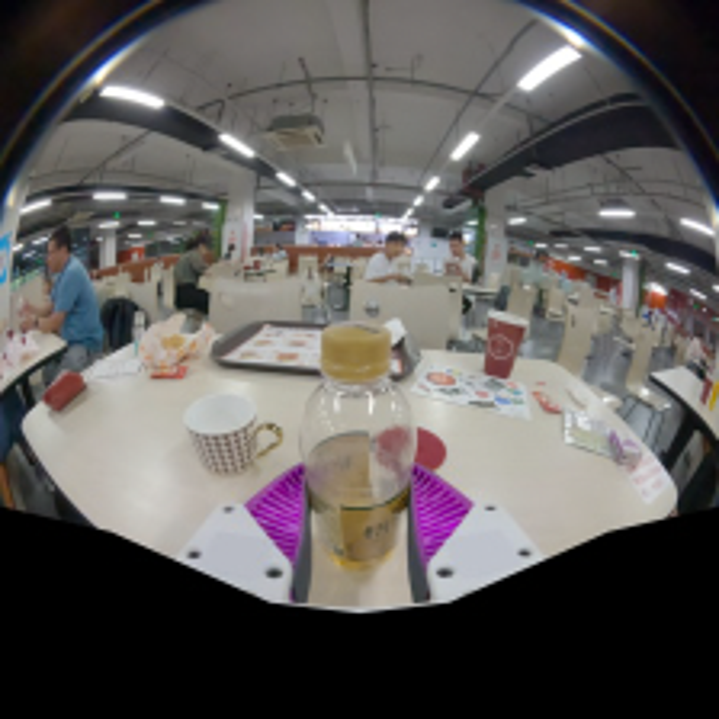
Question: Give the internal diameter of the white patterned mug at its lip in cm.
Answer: Roughly 7.5 centimetres.

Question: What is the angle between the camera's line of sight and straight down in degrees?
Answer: Roughly 68°.

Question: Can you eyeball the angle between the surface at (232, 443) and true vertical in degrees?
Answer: Roughly 4°.

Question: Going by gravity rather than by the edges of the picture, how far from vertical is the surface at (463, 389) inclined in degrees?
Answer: Roughly 87°.

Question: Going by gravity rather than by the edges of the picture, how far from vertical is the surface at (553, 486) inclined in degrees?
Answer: Roughly 90°.

